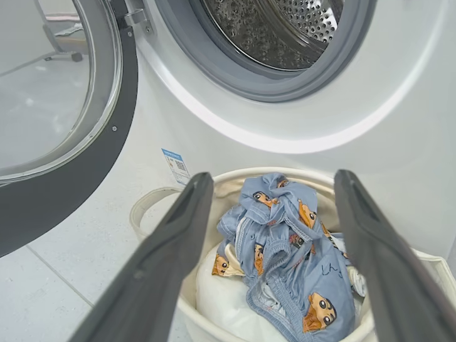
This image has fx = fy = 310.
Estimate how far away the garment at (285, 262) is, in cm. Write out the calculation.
Actual size ≈ 13.0 cm
Edges: (244, 282), (333, 241)
Apparent size = √((333 − 244)² + (282 − 241)²) = 98 px
Depth = focal length × actual size ÷ apparent size = 310 × 13.0 ÷ 98 = 41.1 cm
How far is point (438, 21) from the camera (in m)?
0.274
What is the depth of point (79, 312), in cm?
56.2
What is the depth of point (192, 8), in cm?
50.5
